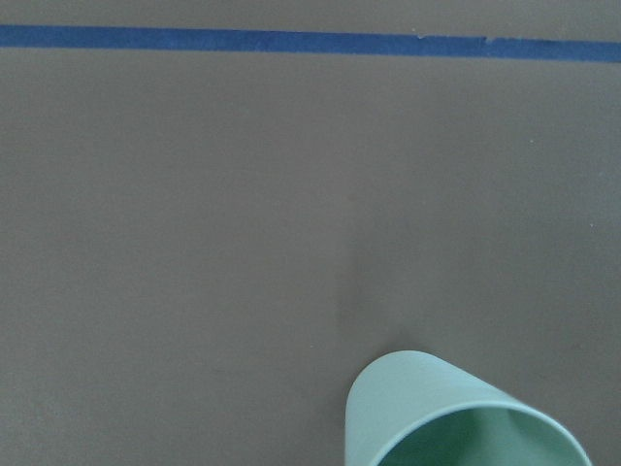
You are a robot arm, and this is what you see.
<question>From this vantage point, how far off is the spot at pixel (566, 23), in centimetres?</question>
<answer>about 21.3cm</answer>
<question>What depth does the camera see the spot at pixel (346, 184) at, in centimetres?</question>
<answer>about 21.0cm</answer>
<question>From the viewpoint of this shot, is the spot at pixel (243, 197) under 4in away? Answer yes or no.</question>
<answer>no</answer>
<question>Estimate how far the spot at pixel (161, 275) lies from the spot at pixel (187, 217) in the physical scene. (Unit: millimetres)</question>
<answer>about 29mm</answer>
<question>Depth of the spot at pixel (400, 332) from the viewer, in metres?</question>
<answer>about 0.214m</answer>
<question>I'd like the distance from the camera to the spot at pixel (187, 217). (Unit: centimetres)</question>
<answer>about 20.8cm</answer>
